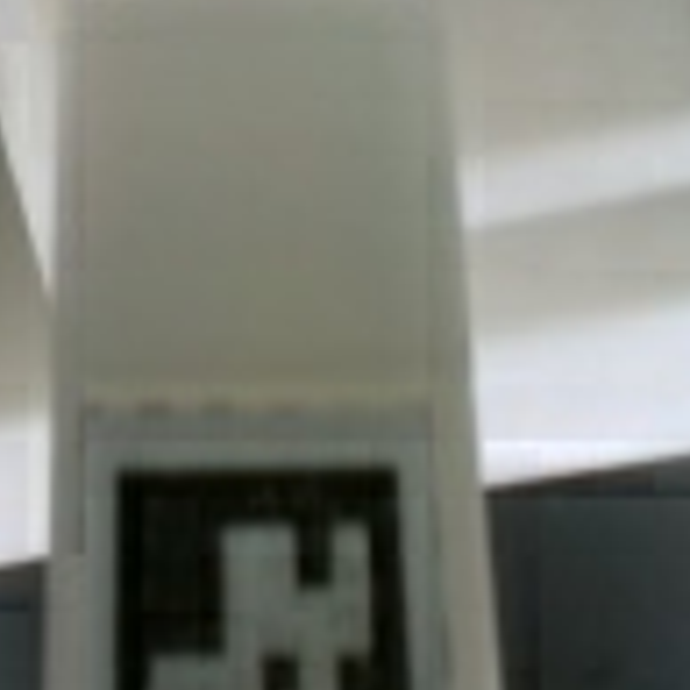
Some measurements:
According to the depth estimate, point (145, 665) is 7.5 cm from the camera.
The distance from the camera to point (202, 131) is 8.4 cm.
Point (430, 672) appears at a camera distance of 7.8 cm.
